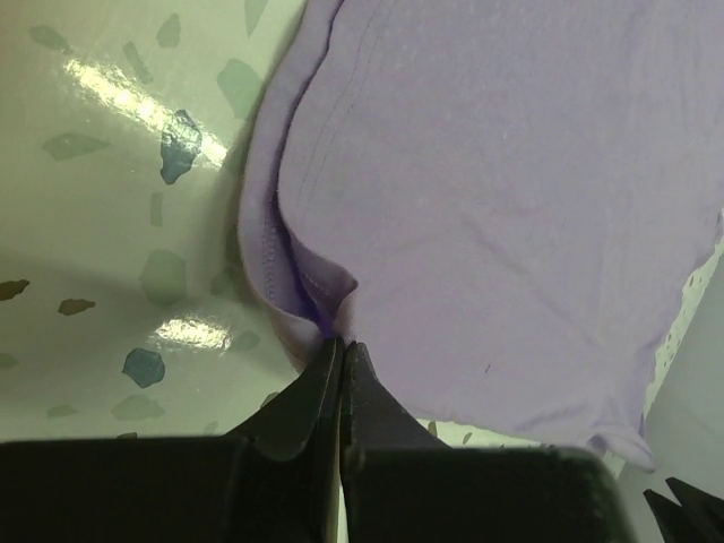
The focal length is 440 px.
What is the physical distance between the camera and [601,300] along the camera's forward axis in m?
0.401

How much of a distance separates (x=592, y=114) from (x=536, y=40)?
89mm

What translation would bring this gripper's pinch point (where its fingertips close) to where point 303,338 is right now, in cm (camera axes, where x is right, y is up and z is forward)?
(-1.6, 0.1, 1.4)

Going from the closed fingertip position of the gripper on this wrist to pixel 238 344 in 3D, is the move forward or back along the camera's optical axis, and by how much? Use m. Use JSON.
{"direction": "forward", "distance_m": 0.020}

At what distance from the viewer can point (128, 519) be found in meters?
0.030

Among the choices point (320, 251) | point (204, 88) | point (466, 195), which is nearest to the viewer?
point (204, 88)

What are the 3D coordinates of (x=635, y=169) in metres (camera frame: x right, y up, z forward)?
(0.222, 0.088, 0.364)

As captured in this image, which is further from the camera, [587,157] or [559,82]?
[587,157]

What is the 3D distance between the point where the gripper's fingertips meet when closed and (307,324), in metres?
0.020

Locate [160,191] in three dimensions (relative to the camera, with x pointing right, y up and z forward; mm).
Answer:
(-64, 25, 134)

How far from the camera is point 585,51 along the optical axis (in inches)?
10.49

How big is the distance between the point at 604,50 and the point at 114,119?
29.2 cm

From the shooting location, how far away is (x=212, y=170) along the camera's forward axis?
5.59 inches

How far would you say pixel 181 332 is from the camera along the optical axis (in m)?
0.152

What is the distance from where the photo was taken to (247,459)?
37 millimetres

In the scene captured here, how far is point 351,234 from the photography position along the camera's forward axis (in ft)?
0.618

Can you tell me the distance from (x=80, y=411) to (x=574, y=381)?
40.3 centimetres

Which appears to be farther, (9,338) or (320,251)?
(320,251)

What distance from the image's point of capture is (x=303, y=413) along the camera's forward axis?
0.085 m

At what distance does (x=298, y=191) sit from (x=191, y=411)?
3.57 inches

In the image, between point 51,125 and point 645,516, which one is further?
point 645,516

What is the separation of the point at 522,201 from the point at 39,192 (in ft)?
0.783

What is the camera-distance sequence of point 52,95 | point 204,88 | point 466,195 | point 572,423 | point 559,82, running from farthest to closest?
point 572,423, point 559,82, point 466,195, point 204,88, point 52,95

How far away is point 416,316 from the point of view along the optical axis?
23.6 centimetres

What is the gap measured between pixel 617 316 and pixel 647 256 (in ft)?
0.234

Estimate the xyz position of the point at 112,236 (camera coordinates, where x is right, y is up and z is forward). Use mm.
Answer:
(-76, 11, 129)

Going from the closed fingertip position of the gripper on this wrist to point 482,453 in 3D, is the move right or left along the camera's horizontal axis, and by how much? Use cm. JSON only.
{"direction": "right", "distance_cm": 1.7}
